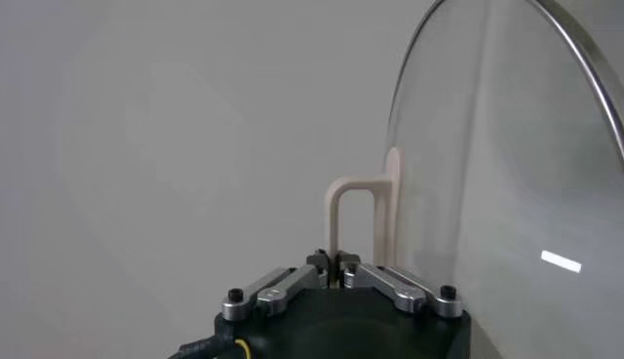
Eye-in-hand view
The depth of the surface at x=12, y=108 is 55.7 cm.
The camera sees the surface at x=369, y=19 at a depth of 51.3 cm.
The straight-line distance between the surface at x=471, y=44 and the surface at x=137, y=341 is 84.1 cm.
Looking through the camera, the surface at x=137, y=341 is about 65.6 cm away.
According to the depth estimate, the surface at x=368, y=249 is 58.9 cm from the camera.
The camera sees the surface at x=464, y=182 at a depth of 54.3 cm.
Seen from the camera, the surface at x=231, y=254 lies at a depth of 60.5 cm.
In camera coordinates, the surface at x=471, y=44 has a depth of 51.3 cm.
